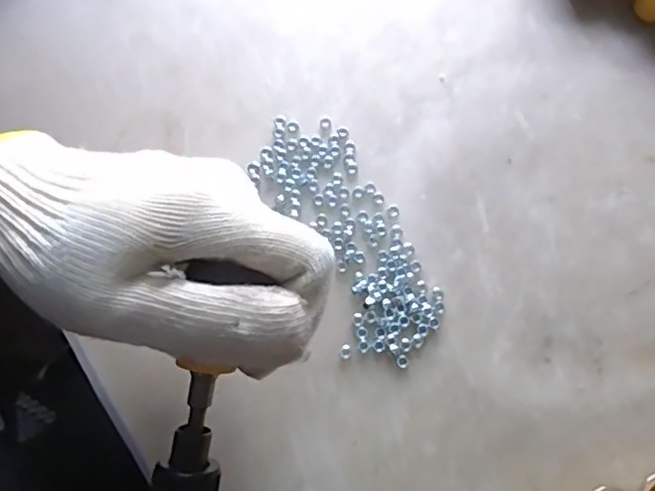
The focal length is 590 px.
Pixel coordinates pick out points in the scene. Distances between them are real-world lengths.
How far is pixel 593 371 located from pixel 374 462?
0.427ft

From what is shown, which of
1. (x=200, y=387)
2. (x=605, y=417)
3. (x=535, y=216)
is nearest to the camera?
(x=200, y=387)

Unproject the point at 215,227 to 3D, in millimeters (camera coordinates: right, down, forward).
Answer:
(-36, -6, 191)

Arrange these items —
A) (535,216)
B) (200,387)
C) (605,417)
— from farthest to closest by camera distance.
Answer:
1. (535,216)
2. (605,417)
3. (200,387)

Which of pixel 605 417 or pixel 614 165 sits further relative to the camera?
pixel 614 165

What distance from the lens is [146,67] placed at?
14.36 inches

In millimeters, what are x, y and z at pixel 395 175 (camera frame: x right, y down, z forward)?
(40, -41, 343)

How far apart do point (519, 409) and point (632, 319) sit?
0.084 metres

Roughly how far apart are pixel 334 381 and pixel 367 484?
0.054 meters

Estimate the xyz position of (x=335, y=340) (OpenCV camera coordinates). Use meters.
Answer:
(0.005, 0.051, 0.315)

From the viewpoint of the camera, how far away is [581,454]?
0.989 feet

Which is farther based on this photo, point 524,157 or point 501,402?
point 524,157

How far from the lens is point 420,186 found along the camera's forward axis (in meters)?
0.343

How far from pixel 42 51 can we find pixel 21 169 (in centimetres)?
19.5

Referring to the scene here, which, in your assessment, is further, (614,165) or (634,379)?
(614,165)

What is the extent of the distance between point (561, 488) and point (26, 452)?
0.368 meters

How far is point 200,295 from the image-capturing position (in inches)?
7.44

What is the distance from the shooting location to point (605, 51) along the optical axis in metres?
0.369

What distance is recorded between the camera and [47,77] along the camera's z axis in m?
0.367

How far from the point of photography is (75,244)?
0.631ft

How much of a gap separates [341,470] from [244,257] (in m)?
0.156

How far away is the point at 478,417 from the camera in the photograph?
307 millimetres

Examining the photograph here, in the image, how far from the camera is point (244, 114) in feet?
1.161
